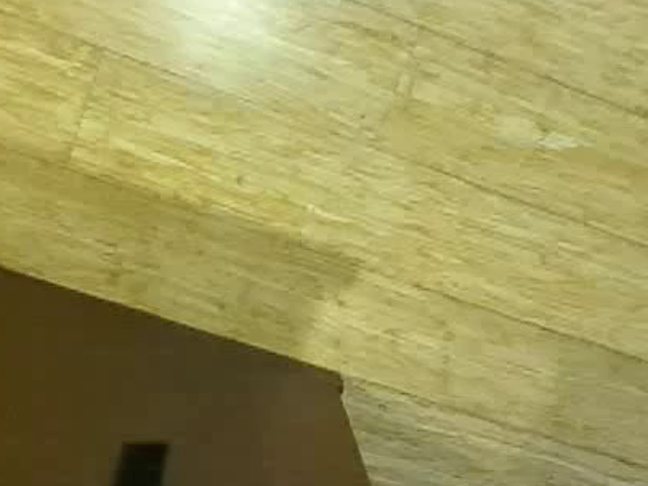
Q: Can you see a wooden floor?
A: yep
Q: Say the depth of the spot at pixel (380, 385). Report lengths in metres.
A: 1.49 metres
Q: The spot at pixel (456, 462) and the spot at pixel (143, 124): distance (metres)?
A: 0.62 metres
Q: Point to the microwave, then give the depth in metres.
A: not found
